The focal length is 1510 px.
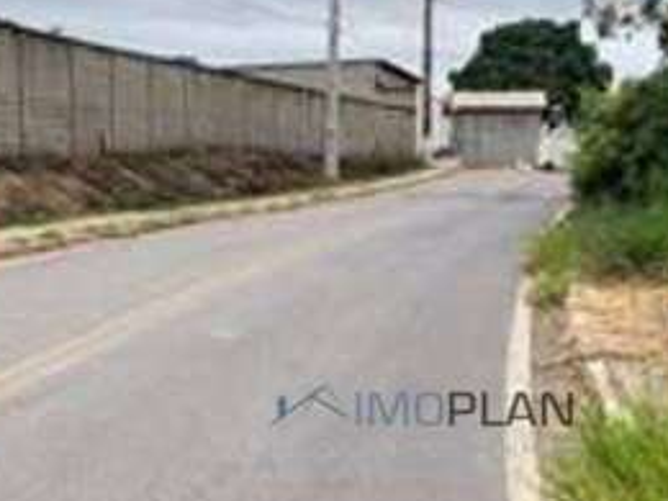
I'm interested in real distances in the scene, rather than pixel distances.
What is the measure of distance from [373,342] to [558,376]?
6.33ft

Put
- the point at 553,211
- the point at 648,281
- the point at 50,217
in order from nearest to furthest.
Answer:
the point at 648,281 → the point at 50,217 → the point at 553,211

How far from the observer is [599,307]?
44.0ft

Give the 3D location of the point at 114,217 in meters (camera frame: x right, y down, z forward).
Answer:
(-3.99, -0.59, 27.69)

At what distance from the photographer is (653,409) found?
6.27 meters

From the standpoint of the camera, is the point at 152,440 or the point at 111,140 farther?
the point at 111,140

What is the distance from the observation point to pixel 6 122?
28359mm

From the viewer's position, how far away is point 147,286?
53.0ft

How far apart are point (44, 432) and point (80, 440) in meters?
0.28

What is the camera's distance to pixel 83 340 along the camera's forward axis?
11.8 meters

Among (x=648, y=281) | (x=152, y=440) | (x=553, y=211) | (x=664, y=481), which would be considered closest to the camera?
(x=664, y=481)

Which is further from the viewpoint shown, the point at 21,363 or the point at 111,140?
the point at 111,140

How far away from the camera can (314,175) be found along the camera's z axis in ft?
159

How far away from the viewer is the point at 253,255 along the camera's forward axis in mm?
20461

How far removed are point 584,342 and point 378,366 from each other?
159 centimetres

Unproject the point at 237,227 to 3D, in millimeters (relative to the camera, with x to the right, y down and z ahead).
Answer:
(-1731, -404, 27325)

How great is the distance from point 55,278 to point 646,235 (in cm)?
655

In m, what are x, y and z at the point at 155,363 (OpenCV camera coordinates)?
(-1.27, 0.81, 10.75)

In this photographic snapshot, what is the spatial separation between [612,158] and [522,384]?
11.4 meters

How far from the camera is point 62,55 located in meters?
31.3

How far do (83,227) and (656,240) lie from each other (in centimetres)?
1137

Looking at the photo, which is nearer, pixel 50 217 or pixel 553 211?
pixel 50 217

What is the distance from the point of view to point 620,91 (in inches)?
843
